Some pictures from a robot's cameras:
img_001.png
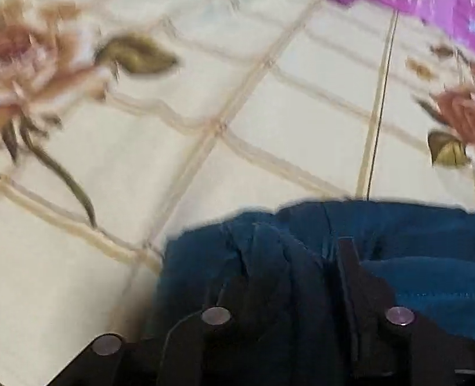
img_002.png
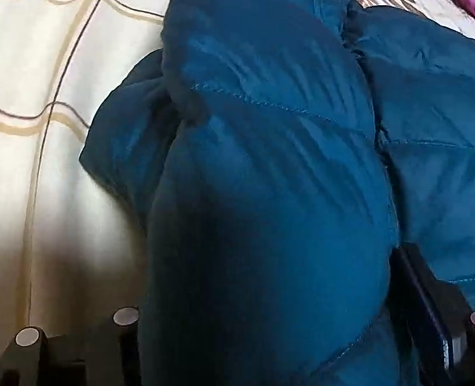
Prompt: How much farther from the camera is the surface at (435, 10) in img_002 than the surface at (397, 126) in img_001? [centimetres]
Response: 20.6 centimetres

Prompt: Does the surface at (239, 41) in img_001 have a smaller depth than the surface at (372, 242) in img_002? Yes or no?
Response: No

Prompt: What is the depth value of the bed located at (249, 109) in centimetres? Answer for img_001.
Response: 25.3 centimetres

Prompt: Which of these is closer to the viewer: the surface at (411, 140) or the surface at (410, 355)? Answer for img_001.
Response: The surface at (410, 355)

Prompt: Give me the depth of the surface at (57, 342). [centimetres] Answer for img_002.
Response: 7.7 centimetres

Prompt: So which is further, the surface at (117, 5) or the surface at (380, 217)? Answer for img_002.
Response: The surface at (117, 5)

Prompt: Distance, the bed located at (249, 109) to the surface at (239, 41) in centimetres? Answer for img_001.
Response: 9.8 centimetres

